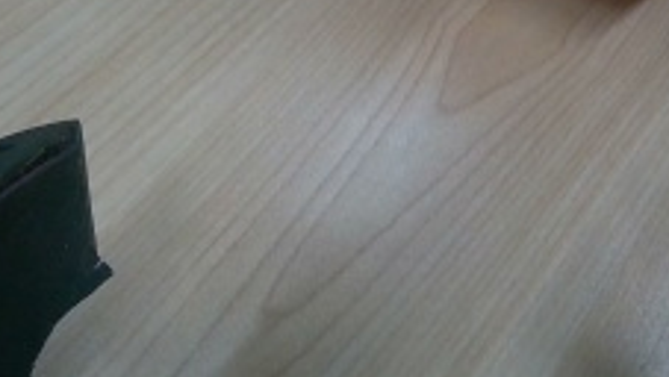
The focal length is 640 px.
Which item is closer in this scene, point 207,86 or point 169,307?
point 169,307

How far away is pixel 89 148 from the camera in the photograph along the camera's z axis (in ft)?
0.490

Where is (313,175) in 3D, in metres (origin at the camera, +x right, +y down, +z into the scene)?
(-0.004, -0.003, 0.139)

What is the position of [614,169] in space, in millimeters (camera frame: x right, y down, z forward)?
(58, -4, 132)

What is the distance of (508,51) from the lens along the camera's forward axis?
150 mm

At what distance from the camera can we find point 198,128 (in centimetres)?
14.9

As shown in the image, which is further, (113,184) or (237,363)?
(113,184)

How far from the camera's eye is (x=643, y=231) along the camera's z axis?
124 mm

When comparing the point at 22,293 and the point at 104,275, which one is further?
the point at 104,275

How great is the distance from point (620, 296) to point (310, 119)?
73mm

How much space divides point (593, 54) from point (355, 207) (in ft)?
0.223

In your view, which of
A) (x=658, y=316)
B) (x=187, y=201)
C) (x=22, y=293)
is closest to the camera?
(x=22, y=293)

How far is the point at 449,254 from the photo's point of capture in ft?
0.416

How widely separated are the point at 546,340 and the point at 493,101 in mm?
54

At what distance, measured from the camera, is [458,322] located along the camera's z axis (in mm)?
120

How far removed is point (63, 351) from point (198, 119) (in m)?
0.057

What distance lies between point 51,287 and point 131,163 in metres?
0.069

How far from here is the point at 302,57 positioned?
15.7cm

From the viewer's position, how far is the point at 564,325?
117 mm

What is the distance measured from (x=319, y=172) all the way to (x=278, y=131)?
1.5 centimetres

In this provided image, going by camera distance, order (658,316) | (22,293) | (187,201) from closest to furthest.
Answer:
(22,293) → (658,316) → (187,201)

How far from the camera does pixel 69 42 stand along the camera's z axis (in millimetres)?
168

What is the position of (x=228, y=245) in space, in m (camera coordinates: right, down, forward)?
(-0.022, 0.011, 0.133)
